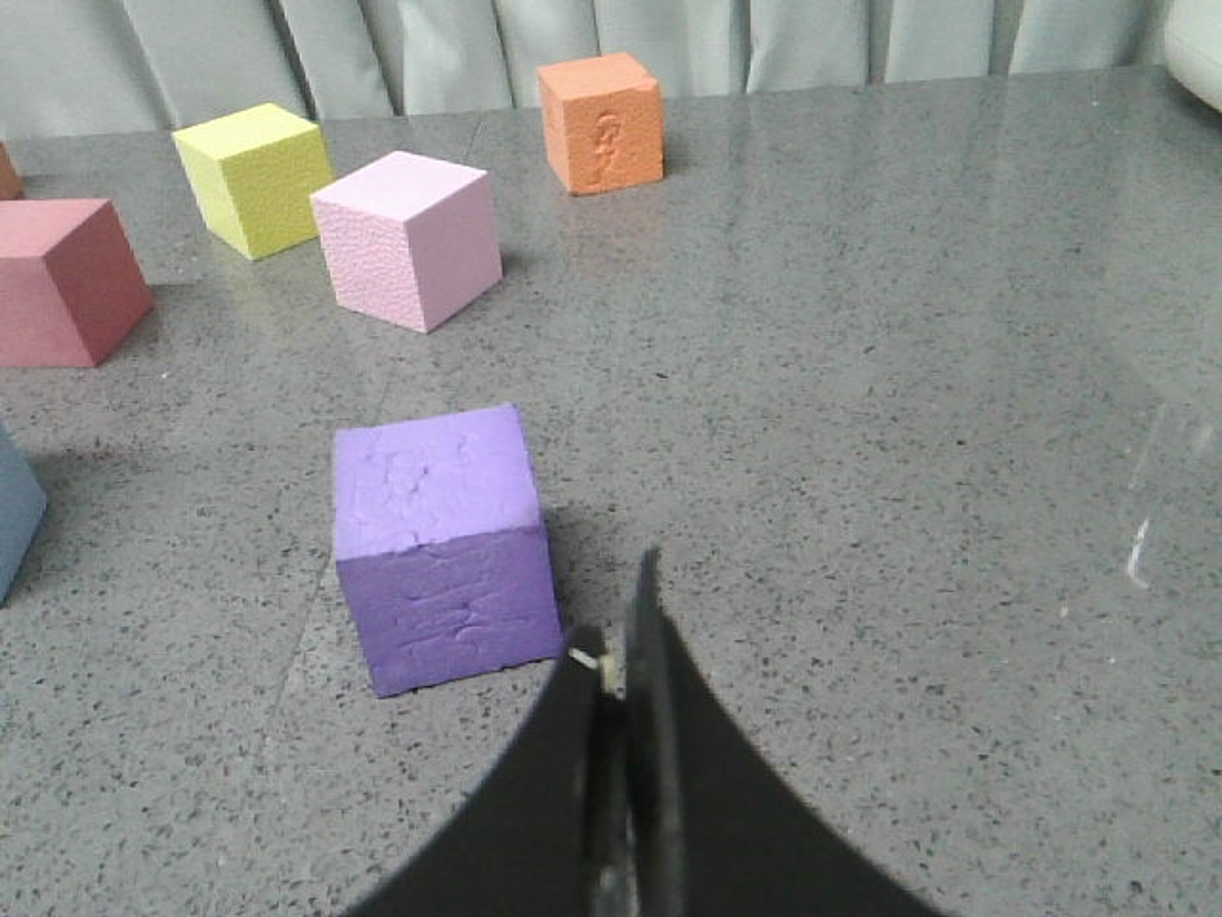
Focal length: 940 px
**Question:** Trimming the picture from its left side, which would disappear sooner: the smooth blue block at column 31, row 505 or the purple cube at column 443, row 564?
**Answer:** the smooth blue block

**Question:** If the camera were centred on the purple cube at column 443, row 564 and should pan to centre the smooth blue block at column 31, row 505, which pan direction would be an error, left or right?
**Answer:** right

